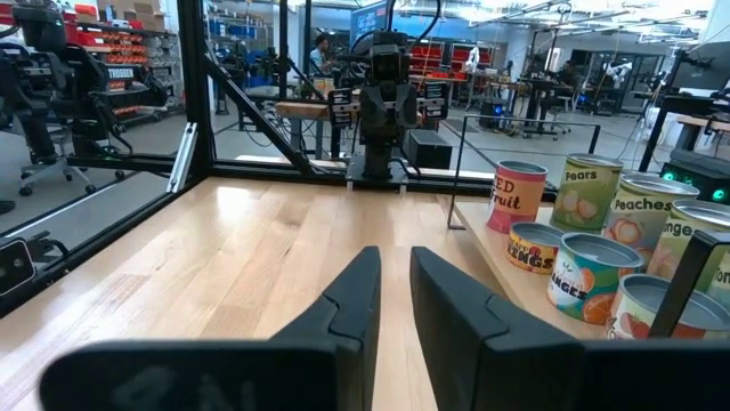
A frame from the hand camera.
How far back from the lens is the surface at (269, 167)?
About 79.2 centimeters.
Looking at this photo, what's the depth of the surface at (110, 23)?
I'd say 433.1 centimeters.
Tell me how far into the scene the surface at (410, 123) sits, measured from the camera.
The camera is 56.2 centimeters from the surface at (410, 123).
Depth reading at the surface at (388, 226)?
58.9 centimeters or so.
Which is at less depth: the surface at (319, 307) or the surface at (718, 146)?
The surface at (319, 307) is closest.
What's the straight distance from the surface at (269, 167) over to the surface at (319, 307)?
About 75.7 centimeters, straight-line.
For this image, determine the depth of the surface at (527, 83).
The surface at (527, 83) sits about 471.0 centimeters away.
